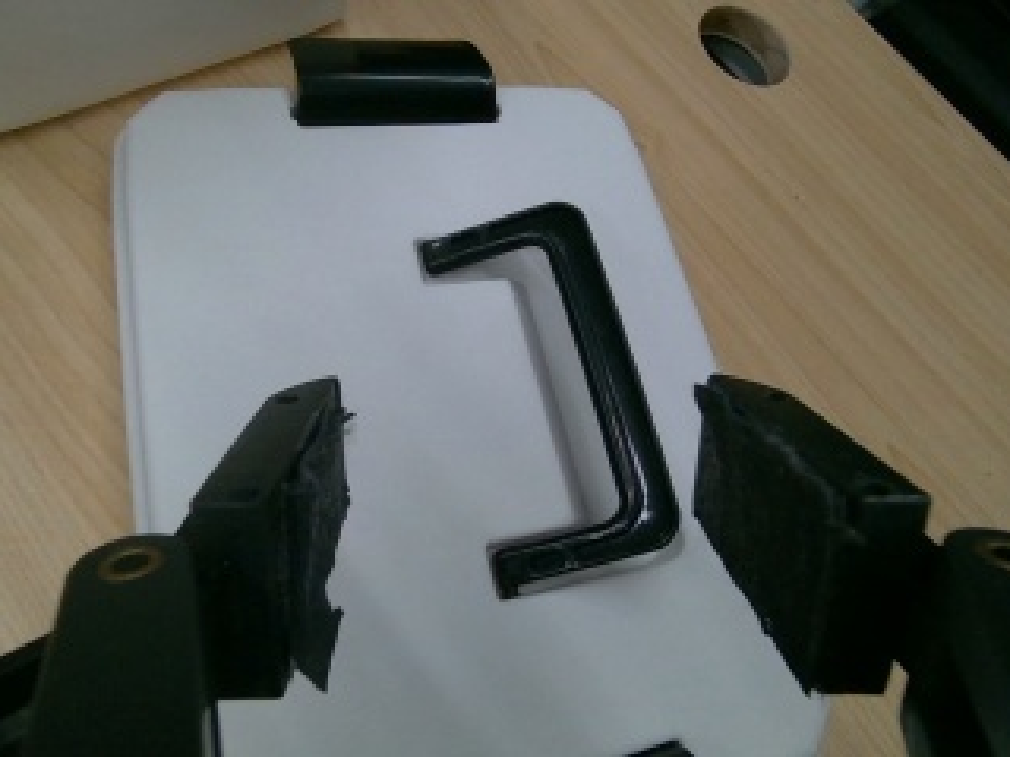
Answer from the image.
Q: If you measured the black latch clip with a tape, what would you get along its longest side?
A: ~6.5 cm
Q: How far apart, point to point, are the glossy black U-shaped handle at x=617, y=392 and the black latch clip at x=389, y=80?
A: ~12.7 cm
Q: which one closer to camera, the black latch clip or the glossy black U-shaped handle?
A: the glossy black U-shaped handle
